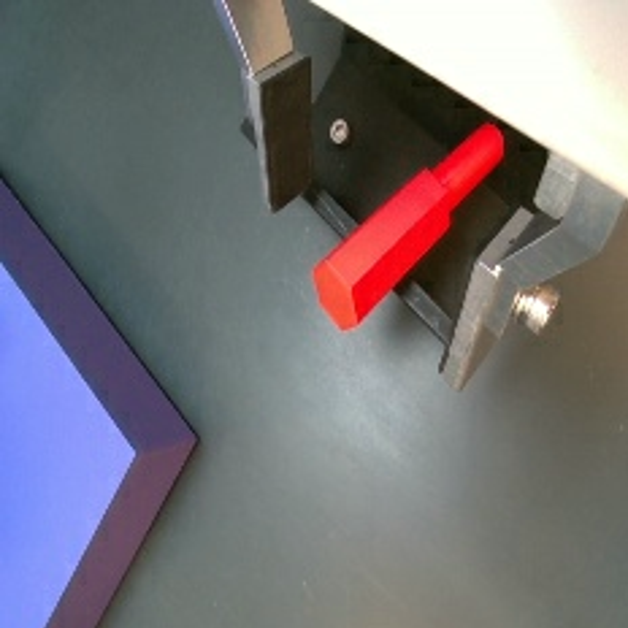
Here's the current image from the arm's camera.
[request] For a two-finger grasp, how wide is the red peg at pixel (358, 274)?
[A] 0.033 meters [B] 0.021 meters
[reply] [B]
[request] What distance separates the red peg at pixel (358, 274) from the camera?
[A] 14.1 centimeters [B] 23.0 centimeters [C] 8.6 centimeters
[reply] [A]
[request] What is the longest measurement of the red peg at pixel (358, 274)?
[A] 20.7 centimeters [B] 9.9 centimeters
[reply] [B]
